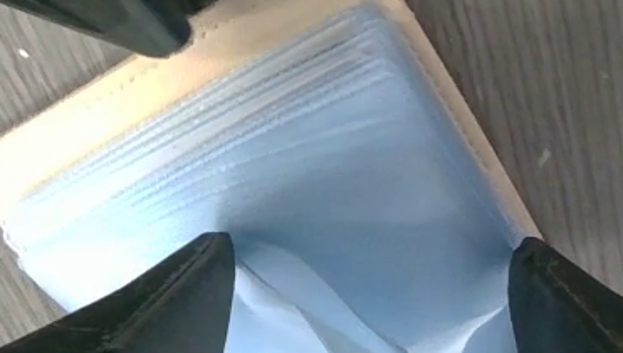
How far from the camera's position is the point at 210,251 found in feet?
0.44

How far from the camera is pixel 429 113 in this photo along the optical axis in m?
0.14

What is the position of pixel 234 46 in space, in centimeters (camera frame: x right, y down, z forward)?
(-1.5, -2.5, 14.3)

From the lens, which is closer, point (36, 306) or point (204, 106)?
point (204, 106)

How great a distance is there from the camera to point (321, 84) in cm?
14.0

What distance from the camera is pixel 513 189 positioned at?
154 millimetres

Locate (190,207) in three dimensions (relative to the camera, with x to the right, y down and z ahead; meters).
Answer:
(-0.024, 0.006, 0.151)

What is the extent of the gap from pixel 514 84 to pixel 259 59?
5.1 cm

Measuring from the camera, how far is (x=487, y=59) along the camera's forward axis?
0.466ft

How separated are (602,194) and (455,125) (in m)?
0.04

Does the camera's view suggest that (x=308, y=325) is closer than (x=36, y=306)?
Yes

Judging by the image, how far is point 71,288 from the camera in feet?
0.54

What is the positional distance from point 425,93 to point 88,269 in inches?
3.21

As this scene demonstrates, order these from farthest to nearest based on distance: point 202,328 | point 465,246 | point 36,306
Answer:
point 36,306 > point 465,246 > point 202,328

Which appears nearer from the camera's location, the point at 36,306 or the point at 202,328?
the point at 202,328

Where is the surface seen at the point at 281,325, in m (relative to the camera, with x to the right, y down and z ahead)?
(-0.006, 0.031, 0.156)

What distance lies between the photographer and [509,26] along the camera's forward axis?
138mm

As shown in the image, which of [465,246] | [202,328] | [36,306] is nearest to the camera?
[202,328]

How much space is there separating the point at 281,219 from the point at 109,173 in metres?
0.04

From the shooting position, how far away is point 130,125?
0.498 ft

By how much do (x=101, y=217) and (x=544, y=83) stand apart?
96mm

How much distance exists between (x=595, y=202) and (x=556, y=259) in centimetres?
3.8

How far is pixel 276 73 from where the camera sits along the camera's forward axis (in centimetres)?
14.1
